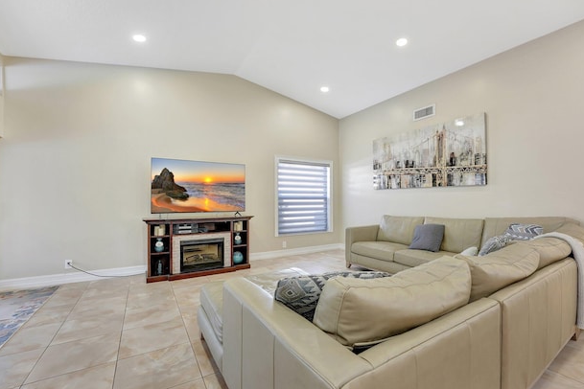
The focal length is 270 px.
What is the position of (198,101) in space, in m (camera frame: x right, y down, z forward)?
(-1.58, -1.60, 4.68)

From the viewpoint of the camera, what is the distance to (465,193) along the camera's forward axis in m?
3.77

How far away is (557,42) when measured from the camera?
2.93 m

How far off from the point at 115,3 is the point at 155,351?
3.38m

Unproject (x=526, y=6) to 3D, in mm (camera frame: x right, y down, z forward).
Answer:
(2339, -1873, 2662)

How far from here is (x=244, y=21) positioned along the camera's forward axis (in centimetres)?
335

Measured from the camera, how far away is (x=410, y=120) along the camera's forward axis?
450cm

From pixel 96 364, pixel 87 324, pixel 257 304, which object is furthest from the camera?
pixel 87 324

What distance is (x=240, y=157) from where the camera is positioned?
4989 mm

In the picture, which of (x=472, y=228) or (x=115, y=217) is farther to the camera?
(x=115, y=217)

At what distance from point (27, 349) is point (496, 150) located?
5174 mm

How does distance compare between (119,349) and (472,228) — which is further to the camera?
(472,228)

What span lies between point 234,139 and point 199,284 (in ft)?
8.35

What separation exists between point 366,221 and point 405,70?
9.02ft

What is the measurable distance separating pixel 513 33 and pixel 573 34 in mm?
540

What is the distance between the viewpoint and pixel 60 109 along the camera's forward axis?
3851mm

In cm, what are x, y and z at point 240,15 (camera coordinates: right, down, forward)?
(-61, -212, 325)

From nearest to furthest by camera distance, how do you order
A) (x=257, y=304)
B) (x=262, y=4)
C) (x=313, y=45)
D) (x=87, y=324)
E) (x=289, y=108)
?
1. (x=257, y=304)
2. (x=87, y=324)
3. (x=262, y=4)
4. (x=313, y=45)
5. (x=289, y=108)

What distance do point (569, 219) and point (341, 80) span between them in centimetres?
346

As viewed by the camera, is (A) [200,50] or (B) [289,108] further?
(B) [289,108]

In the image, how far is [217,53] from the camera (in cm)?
408

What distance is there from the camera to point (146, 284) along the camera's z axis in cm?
375

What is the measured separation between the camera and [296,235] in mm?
5553
